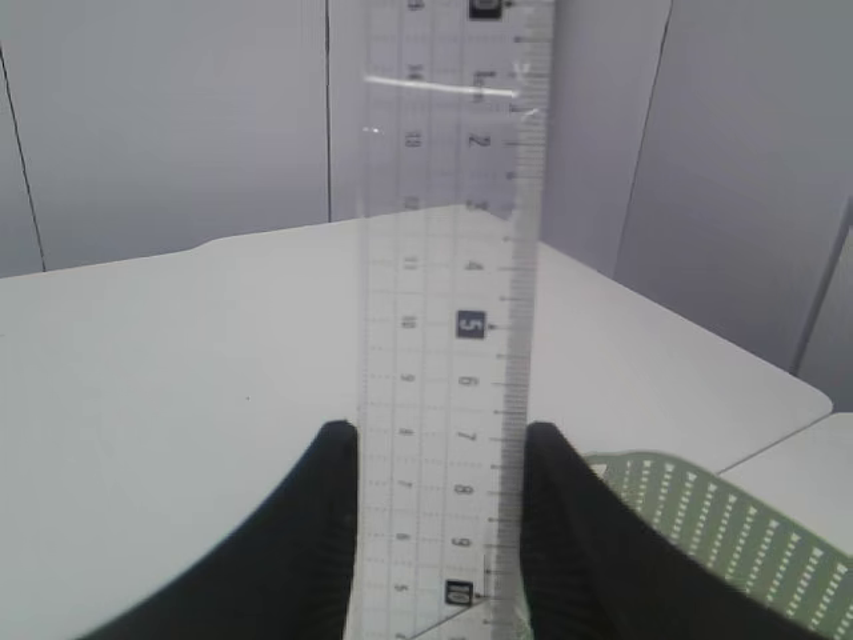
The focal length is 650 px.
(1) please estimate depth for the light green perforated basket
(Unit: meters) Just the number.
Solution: 0.351
